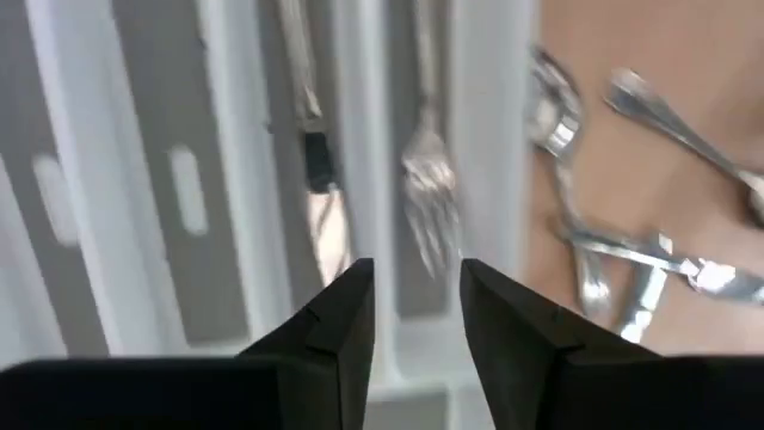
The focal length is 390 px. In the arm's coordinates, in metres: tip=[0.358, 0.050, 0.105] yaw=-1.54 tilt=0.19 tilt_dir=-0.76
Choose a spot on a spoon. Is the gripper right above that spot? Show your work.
Spoon: at (633, 99)
Spot straight below the gripper: (374, 208)
Gap right in the picture ≈ 0.148 m
Gap up in the picture ≈ 0.057 m
Picture right, in the arm's axes = (cos(yaw), sin(yaw)) = (cos(-1.54), sin(-1.54)) = (0.031, -1.000)
Picture up, in the arm's axes = (-sin(yaw), cos(yaw)) = (1.000, 0.031)
Move = gap right × picture right + gap up × picture up = 0.148 × (0.031, -1.000) + 0.057 × (1.000, 0.031) = (0.062, -0.146) m
New position = tip + move = (0.358, 0.050) + (0.062, -0.146) = (0.420, -0.096) m
Length of the move = √(0.062² + (-0.146)²) = 0.159 m
Lined up (within 0.02 m)? 0.159 ≥ 0.02, so no
